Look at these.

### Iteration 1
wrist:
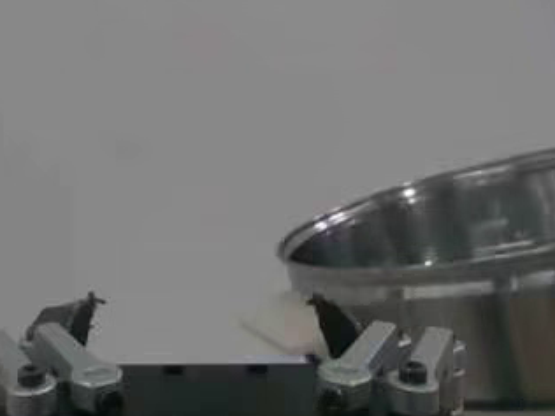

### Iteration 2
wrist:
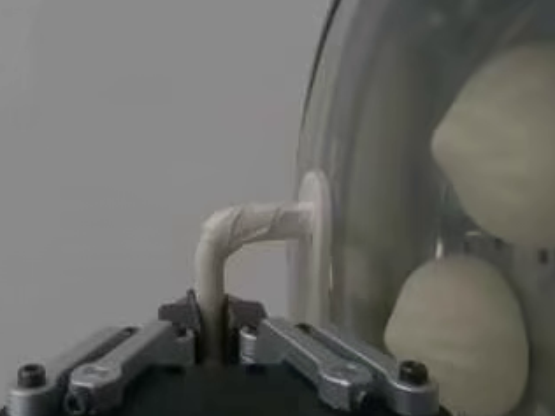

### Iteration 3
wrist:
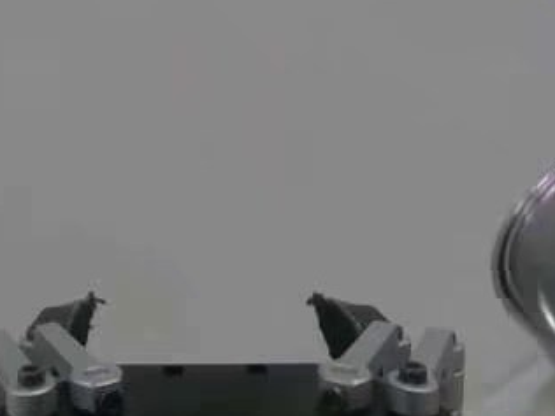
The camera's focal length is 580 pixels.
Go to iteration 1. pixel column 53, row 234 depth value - 0.628 m
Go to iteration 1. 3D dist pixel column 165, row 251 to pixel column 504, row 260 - 0.458 m
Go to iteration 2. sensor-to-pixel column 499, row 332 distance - 0.296 m
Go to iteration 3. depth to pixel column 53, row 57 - 0.457 m
